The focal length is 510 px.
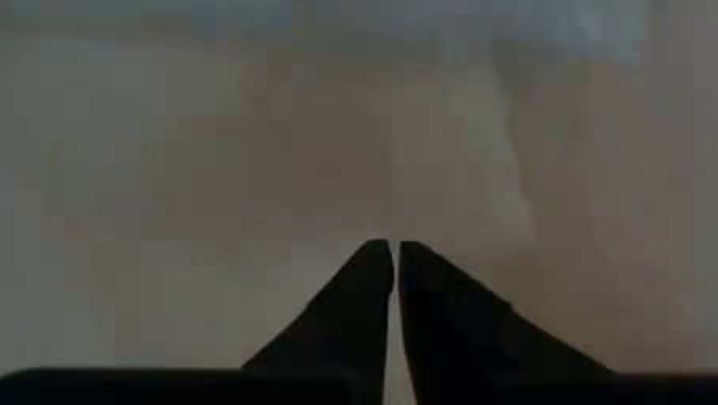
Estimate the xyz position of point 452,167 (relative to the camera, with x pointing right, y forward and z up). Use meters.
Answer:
(0.026, 0.142, 0.010)

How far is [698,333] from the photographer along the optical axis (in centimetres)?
15.9

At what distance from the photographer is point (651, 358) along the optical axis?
0.158 metres

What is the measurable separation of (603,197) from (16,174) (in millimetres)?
162

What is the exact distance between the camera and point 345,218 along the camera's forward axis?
0.141 metres

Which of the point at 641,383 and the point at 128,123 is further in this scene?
the point at 128,123

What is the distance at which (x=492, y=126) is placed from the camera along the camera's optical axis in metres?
0.142

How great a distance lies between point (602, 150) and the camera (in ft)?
0.482

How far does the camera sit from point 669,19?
0.142 m

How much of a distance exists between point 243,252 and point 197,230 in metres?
0.014

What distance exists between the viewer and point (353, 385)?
0.035 metres

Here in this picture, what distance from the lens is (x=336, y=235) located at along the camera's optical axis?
142 mm

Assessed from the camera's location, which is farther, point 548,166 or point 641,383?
point 548,166

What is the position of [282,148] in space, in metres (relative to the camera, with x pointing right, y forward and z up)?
(-0.021, 0.136, 0.014)

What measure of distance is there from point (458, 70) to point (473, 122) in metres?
0.015

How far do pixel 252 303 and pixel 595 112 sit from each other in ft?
0.361

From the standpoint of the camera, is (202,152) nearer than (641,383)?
No

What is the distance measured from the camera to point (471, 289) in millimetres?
81

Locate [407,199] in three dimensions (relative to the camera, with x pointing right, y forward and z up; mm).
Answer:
(13, 142, 1)

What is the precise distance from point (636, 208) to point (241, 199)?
0.114 m

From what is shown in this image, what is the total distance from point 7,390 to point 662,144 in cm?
16.2
